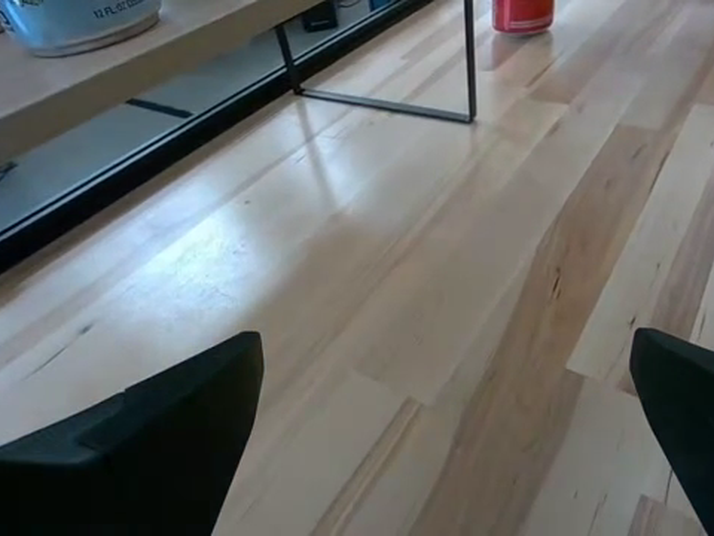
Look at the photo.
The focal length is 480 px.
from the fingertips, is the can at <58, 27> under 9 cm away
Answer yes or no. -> No.
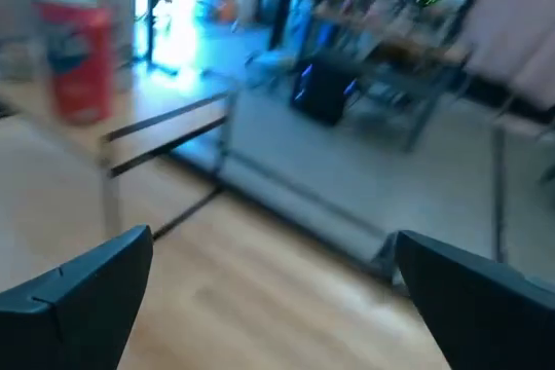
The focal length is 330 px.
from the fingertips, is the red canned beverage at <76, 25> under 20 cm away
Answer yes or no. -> No.
